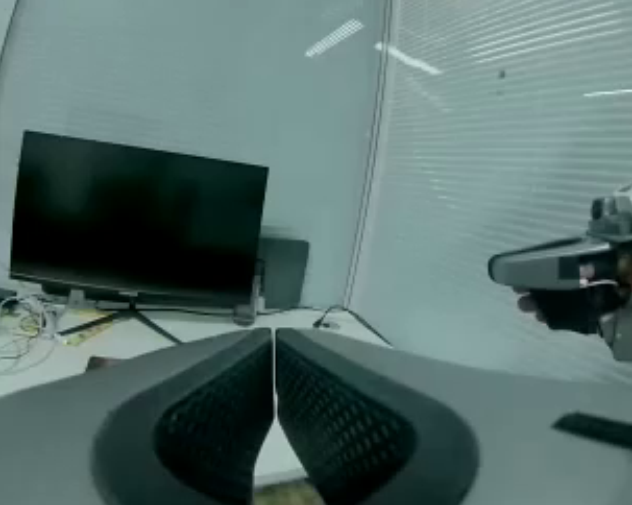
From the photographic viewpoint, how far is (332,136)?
104.0 centimetres

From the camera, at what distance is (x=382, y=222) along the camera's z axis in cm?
113.0

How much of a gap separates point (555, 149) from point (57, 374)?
45.06 inches

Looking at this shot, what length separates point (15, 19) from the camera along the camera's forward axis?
485mm

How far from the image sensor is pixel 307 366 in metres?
0.10

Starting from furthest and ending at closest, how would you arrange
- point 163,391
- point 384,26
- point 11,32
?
point 384,26, point 11,32, point 163,391

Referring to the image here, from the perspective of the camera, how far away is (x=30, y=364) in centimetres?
49.1

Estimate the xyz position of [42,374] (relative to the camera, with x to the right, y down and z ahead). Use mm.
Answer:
(-510, 269, 485)

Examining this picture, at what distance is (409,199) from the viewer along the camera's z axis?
1017 mm

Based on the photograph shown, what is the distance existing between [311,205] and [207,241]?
43.0cm

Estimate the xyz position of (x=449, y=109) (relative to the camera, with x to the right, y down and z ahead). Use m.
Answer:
(0.416, -0.413, 0.859)

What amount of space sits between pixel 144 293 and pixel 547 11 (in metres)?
1.22

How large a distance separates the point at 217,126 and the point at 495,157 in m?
0.79

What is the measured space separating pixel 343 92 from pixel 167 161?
676mm

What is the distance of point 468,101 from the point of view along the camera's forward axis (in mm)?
797

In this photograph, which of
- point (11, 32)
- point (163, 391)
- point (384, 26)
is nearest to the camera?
point (163, 391)

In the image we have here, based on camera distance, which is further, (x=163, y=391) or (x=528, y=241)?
(x=528, y=241)

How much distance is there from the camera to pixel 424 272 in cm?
96.6

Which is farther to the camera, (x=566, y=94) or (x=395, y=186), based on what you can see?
(x=395, y=186)

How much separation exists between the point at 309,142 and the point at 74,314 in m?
0.88

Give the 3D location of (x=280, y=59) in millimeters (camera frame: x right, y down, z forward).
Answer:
(-106, -620, 883)

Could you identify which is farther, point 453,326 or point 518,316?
point 453,326

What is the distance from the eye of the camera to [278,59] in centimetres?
88.0
